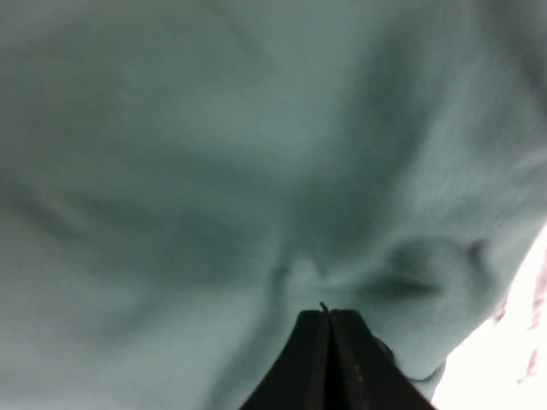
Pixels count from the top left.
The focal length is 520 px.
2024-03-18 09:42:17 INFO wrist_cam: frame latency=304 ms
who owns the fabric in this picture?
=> can't tell from the photo
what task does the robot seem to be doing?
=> handling cloth, maybe folding it
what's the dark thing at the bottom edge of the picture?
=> it looks like the tip of the black gripper.
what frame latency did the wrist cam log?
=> 304 ms
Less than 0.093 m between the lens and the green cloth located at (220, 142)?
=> no
